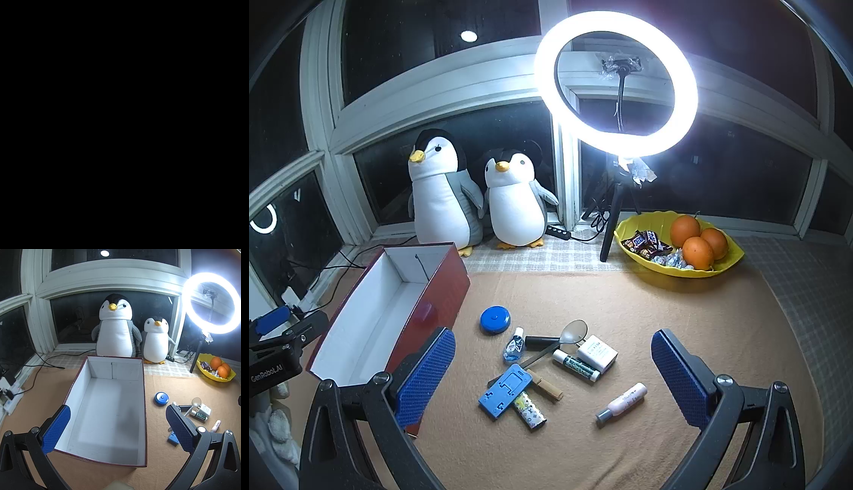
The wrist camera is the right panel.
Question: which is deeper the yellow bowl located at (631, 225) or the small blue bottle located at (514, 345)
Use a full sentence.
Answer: For the yellow bowl located at (631, 225) versus the small blue bottle located at (514, 345), the deeper object is the yellow bowl.

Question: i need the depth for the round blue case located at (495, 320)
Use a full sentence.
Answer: The range from the camera to the round blue case located at (495, 320) is 36.2 centimeters.

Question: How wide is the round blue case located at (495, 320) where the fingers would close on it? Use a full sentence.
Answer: The round blue case located at (495, 320) is approximately 5.3 centimeters in width.

